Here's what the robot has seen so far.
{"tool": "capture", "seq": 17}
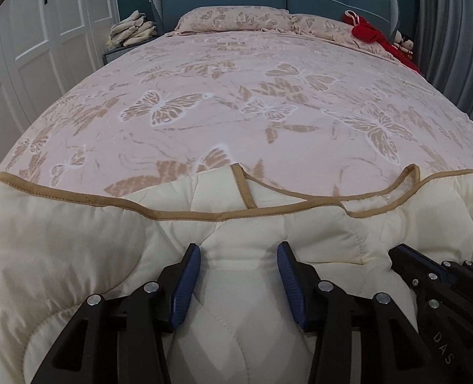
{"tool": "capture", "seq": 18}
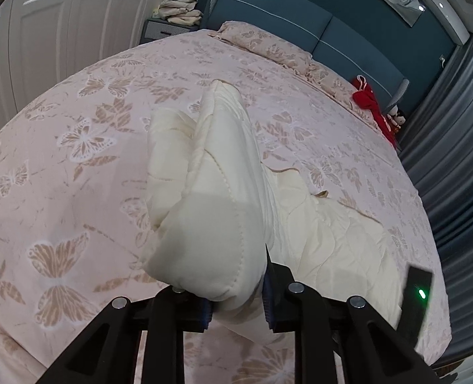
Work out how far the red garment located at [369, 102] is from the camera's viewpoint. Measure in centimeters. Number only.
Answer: 119.9
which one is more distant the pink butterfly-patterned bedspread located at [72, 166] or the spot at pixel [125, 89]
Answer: spot at pixel [125, 89]
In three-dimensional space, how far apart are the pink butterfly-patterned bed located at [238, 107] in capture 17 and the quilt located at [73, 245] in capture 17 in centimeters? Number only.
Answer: 23.3
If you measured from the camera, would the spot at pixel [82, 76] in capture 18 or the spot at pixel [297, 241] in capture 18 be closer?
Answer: spot at pixel [297, 241] in capture 18
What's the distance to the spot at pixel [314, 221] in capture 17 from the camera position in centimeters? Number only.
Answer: 12.0
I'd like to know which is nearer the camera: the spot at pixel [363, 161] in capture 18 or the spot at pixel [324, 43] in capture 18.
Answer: spot at pixel [363, 161] in capture 18
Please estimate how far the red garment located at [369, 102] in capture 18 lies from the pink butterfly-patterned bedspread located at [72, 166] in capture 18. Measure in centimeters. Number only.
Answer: 171.4
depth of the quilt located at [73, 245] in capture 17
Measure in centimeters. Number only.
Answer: 7.9
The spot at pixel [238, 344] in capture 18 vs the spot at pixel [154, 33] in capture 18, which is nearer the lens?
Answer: spot at pixel [238, 344] in capture 18
